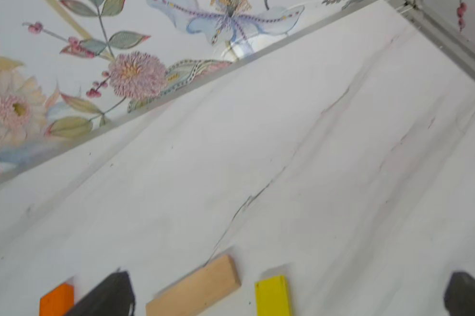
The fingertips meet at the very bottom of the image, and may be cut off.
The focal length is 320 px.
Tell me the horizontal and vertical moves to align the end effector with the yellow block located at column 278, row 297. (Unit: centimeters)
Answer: left: 0.8 cm, down: 17.7 cm
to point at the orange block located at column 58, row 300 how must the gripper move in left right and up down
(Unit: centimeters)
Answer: left: 24.0 cm, down: 22.9 cm
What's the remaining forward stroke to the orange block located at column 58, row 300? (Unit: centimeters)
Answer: 15.4 cm
